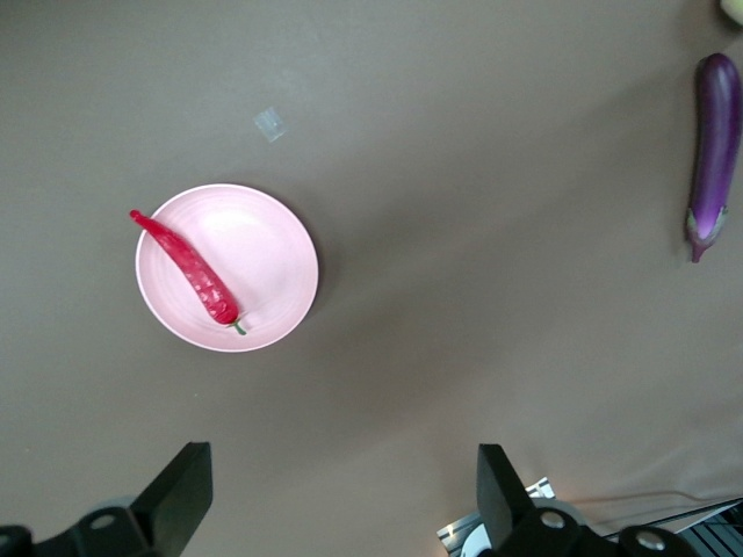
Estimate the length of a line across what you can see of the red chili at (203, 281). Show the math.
True size ≈ 16.6 cm
Opposite edges: (152, 219), (245, 333)
Apparent size = √((245 - 152)² + (333 - 219)²) = 147 px
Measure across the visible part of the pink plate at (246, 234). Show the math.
True size ≈ 19.8 cm
Opposite edges: (136, 268), (317, 268)
Apparent size = 317 - 136 = 181 px
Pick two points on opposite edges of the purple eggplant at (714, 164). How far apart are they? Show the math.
True size ≈ 22.4 cm
Opposite edges: (708, 247), (722, 55)
Apparent size = √((722 - 708)² + (247 - 55)²) = 193 px
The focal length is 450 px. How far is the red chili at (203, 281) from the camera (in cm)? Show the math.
Depth = focal length × true size / apparent size = 450 × 16.6 / 147 = 50.8 cm
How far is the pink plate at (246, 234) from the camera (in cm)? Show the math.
Depth = focal length × true size / apparent size = 450 × 19.8 / 181 = 49.2 cm
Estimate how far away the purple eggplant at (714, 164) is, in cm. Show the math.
Depth = focal length × true size / apparent size = 450 × 22.4 / 193 = 52.2 cm
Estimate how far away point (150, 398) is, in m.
0.572
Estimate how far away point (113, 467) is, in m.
0.598
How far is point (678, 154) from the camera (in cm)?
55.4
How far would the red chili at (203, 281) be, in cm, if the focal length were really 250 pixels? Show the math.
Depth = focal length × true size / apparent size = 250 × 16.6 / 147 = 28.2 cm
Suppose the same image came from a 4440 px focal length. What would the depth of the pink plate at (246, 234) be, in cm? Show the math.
Depth = focal length × true size / apparent size = 4440 × 19.8 / 181 = 485.7 cm
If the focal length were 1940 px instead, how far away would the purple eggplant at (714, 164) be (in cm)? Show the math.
Depth = focal length × true size / apparent size = 1940 × 22.4 / 193 = 225.2 cm
